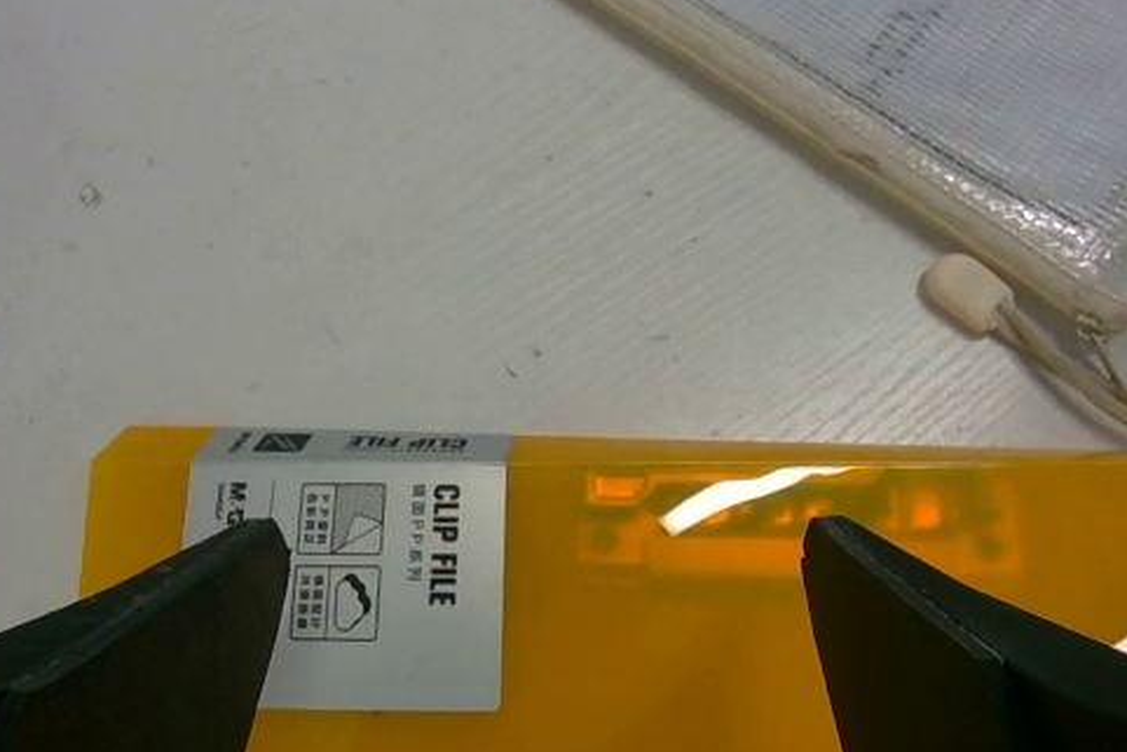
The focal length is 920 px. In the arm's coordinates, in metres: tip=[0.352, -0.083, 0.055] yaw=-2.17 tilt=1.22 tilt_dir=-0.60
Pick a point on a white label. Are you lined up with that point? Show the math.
White label: pixel (390, 518)
Spot straight below the gripper: (556, 590)
Gap right in the picture ≈ -0.035 m
Gap up in the picture ≈ 0.015 m
Picture right, in the arm's axes = (cos(yaw), sin(yaw)) = (cos(-2.17), sin(-2.17)) = (-0.564, -0.826)
Picture up, in the arm's axes = (-sin(yaw), cos(yaw)) = (0.826, -0.564)
Move = gap right × picture right + gap up × picture up = -0.035 × (-0.564, -0.826) + 0.015 × (0.826, -0.564) = (0.032, 0.020) m
New position = tip + move = (0.352, -0.083) + (0.032, 0.020) = (0.384, -0.063) m
Length of the move = √(0.032² + 0.020²) = 0.038 m
Lined up (within 0.02 m)? 0.038 ≥ 0.02, so no
